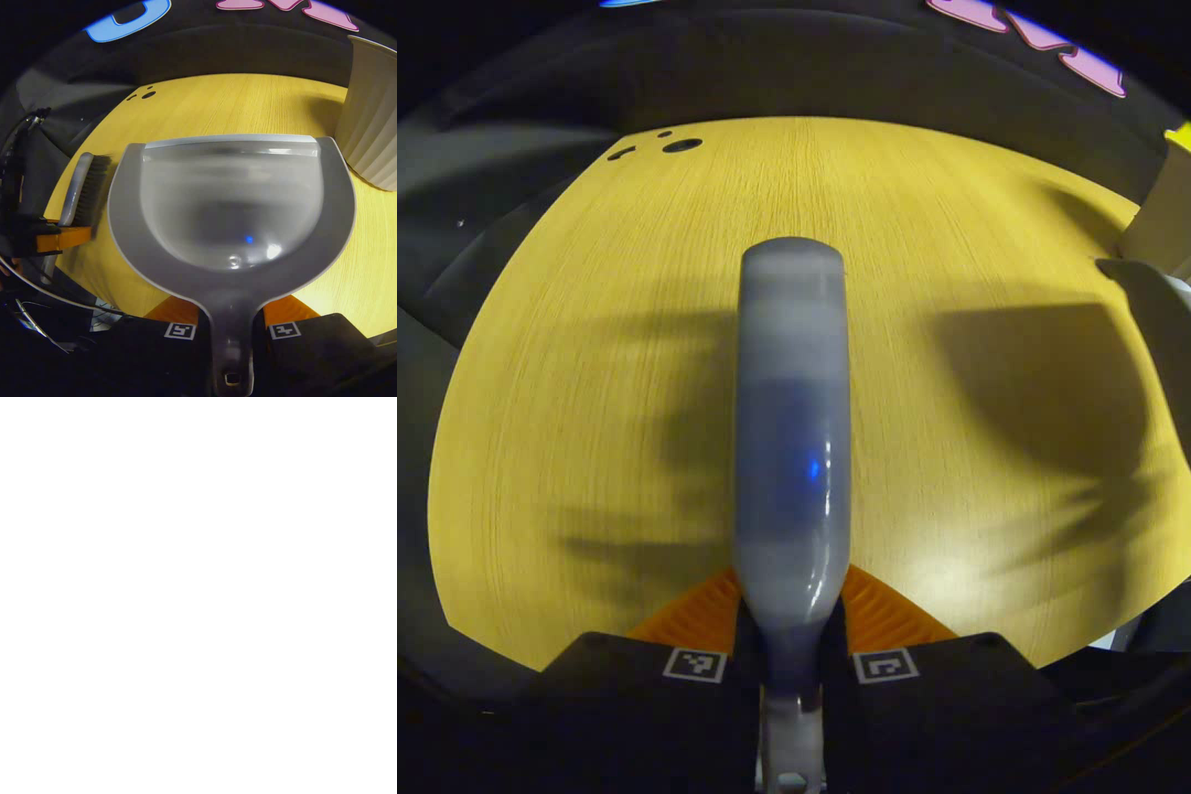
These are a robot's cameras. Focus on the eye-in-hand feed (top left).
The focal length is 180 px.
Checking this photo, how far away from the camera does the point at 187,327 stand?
2.50 inches

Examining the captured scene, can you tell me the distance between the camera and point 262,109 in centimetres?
26.6

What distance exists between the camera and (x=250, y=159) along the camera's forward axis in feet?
0.531

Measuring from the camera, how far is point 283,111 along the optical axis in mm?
254

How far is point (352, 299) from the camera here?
10.5 cm

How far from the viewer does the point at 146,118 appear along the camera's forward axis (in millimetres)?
355

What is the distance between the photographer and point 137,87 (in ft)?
1.642

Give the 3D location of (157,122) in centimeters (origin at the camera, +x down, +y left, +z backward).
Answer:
(-18.0, 9.2, -33.4)

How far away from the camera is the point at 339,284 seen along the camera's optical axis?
12.1cm

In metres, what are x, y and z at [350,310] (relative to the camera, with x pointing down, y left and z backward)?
(0.142, -0.158, -0.098)

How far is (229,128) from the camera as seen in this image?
0.264 m

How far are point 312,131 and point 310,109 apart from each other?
0.079 meters

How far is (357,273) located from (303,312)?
128 millimetres

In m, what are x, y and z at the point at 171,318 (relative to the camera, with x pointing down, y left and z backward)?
(0.075, 0.018, -0.076)
